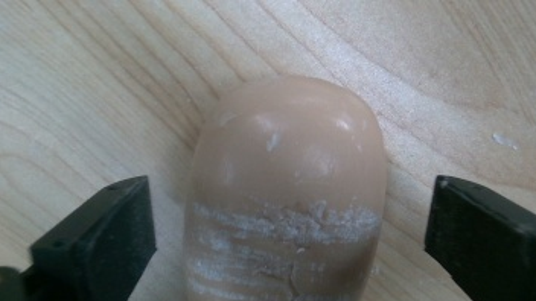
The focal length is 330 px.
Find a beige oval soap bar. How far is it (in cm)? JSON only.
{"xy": [287, 196], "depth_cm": 7.0}
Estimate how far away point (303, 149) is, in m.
0.07
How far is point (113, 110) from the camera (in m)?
0.10
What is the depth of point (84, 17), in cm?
9.6
